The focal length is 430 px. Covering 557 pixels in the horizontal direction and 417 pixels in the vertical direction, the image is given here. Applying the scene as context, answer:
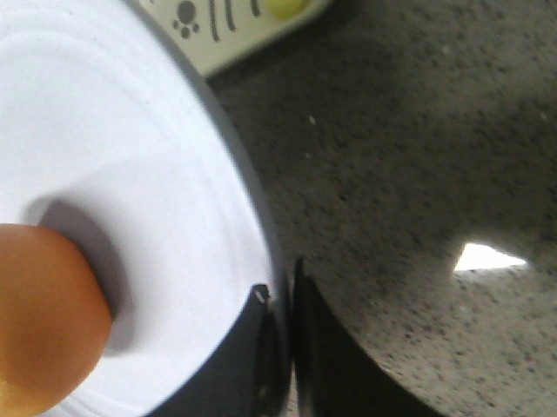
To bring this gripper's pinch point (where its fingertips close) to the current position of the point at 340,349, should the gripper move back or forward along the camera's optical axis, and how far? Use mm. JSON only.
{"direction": "back", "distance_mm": 37}

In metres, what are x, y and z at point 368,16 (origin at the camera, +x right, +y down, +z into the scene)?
(0.039, -0.076, 0.180)

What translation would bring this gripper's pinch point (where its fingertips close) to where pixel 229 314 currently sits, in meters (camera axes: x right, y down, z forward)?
(-0.018, 0.006, 0.025)

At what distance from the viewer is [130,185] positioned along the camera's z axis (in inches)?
5.86

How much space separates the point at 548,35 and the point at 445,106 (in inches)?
1.55

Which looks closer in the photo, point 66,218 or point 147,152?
point 147,152

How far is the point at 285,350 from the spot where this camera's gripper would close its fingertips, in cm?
1.5

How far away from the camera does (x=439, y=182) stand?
0.172 meters

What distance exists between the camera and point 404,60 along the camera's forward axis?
0.174 m

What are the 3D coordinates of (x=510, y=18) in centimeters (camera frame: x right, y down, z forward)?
(8.2, -6.3, 15.1)

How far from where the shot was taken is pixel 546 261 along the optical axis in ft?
0.508

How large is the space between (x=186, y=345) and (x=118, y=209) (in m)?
0.055

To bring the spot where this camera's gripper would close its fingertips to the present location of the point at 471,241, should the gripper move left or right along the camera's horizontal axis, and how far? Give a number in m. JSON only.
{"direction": "right", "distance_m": 0.073}

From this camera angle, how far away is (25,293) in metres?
0.139

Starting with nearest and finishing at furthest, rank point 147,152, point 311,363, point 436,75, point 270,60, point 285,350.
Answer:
point 311,363
point 285,350
point 147,152
point 436,75
point 270,60

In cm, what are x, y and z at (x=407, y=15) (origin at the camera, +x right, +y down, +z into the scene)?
(5.2, -7.3, 17.1)

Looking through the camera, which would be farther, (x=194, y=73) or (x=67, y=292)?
(x=67, y=292)

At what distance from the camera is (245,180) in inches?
4.27

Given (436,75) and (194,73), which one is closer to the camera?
(194,73)

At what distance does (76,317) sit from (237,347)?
93 mm

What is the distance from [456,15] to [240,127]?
11.4cm

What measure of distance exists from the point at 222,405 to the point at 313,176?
0.496 ft

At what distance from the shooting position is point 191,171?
0.134 m

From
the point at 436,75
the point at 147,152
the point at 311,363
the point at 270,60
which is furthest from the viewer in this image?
the point at 270,60

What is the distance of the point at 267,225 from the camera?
108mm

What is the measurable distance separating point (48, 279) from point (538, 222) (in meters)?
0.173

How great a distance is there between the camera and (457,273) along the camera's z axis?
0.174 meters
